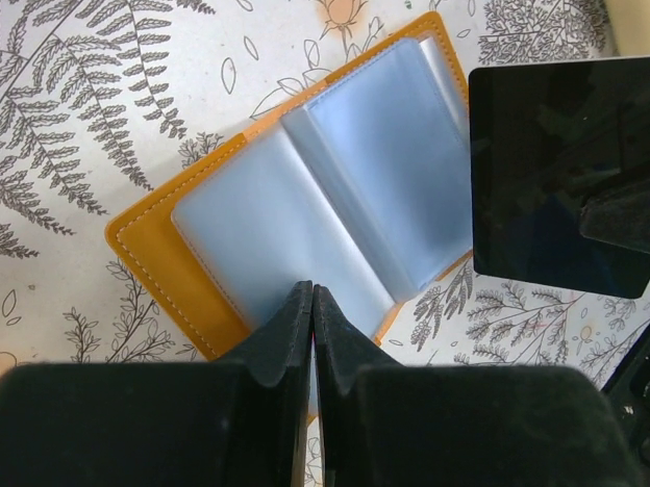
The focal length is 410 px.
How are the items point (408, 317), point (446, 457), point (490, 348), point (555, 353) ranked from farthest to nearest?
1. point (555, 353)
2. point (490, 348)
3. point (408, 317)
4. point (446, 457)

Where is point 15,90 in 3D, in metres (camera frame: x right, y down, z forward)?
(-0.098, -0.048, 0.125)

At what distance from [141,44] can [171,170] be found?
0.043 meters

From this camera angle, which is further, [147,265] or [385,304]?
[385,304]

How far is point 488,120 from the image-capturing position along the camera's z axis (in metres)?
0.112

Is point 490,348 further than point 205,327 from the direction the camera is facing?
Yes

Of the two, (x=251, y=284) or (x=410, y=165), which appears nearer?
(x=251, y=284)

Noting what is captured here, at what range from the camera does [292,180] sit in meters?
0.153

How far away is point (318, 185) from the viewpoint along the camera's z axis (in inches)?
6.25

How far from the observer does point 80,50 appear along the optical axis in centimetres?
13.0

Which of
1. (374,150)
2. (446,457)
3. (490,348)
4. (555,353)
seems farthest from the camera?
(555,353)

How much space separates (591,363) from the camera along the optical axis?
0.260m

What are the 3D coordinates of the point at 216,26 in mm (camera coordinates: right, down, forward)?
(-39, -78, 145)

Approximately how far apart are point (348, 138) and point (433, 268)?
7.0 cm

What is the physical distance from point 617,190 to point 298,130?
0.102 meters

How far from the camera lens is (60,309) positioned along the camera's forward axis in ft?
0.458

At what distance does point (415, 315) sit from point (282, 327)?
0.115 m

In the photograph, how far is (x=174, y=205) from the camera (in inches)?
5.40

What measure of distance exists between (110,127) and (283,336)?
9.9 cm

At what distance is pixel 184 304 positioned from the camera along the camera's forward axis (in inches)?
5.64

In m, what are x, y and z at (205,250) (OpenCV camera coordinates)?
(-0.041, 0.002, 0.141)

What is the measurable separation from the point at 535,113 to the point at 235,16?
0.108 metres

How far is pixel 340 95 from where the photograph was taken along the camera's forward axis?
0.155 m
